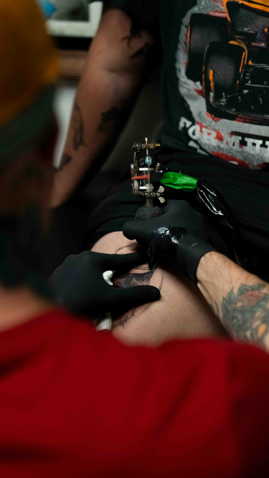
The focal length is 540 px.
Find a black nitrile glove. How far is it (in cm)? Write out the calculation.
Position in the image: (94, 286)
Edge pixels: (49, 281), (158, 290)
Size in pixels = √((158 - 49)² + (290 - 281)²) = 109 px
Physical size ≈ 14.9 cm
Distance from the camera = focal length × physical size / size in pixels = 540 × 14.9 / 109 = 73.8 cm
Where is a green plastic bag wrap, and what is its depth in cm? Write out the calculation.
Position in the image: (179, 181)
Edge pixels: (161, 177), (196, 185)
Size in pixels = √((196 - 161)² + (185 - 177)²) = 36 px
Physical size ≈ 5.6 cm
Distance from the camera = focal length × physical size / size in pixels = 540 × 5.6 / 36 = 84.0 cm
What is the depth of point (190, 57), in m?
0.922
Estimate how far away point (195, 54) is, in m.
0.914
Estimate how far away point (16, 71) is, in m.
0.460
